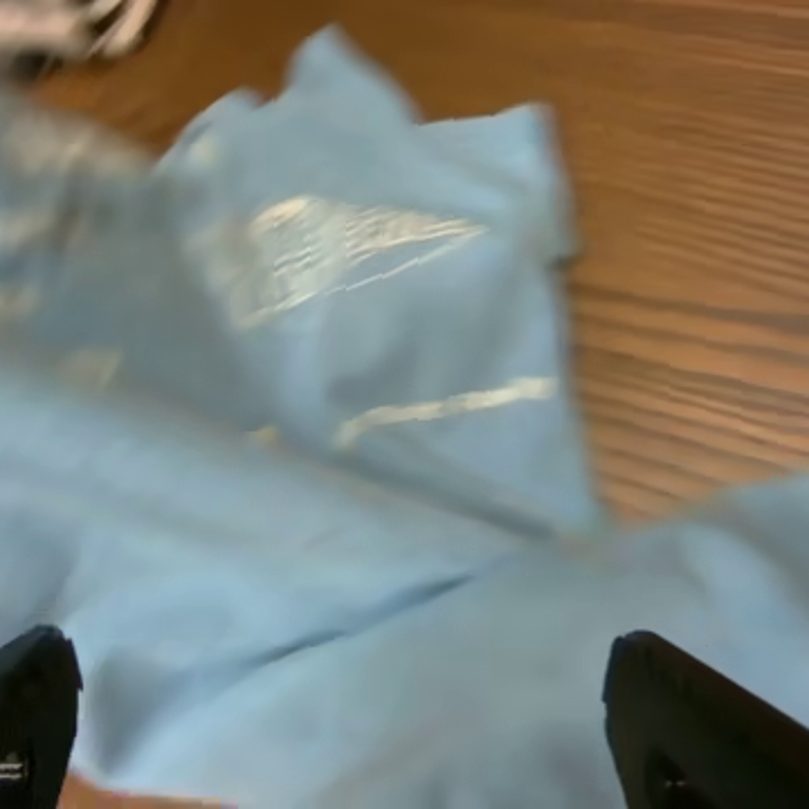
<question>The shirt at column 302, row 405 is on the left or the right of the end effector?</question>
<answer>left</answer>
<question>In the approach direction, what's the distance between the fingertips and the shirt at column 302, row 405? [cm]</question>
<answer>18.9</answer>
